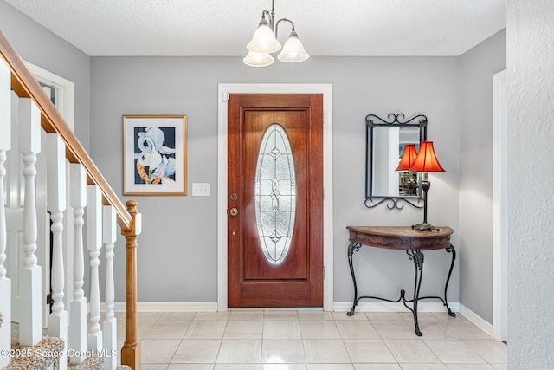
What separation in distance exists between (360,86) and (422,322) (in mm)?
2192

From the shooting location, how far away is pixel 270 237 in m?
3.47

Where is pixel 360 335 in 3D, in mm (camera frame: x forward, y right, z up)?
(2922, 664, -1198)

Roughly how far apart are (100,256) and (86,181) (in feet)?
7.46

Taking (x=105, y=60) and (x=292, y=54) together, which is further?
(x=105, y=60)

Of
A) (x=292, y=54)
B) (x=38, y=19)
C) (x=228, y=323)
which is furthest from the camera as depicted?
(x=228, y=323)

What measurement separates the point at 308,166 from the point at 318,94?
676 millimetres

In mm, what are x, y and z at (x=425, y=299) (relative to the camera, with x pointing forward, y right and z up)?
(3492, 1411, -1086)

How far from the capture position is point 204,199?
3.45 m

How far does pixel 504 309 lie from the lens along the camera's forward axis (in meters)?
2.83

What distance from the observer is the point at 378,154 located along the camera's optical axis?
3443 millimetres

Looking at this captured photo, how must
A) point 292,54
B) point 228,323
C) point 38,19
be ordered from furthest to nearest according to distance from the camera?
point 228,323
point 38,19
point 292,54

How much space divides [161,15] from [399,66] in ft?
7.04

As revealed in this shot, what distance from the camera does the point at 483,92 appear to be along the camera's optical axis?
10.1 feet

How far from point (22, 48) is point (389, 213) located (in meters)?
3.20

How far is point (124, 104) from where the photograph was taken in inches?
135

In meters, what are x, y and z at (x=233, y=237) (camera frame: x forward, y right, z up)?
(3.43, -0.41, -0.49)

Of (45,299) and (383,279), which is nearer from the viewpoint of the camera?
(45,299)

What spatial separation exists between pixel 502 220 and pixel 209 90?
8.87 ft

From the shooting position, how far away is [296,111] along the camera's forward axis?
11.3 feet

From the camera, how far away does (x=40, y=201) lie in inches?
106

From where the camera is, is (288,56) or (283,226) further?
(283,226)

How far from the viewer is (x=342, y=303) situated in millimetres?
3455
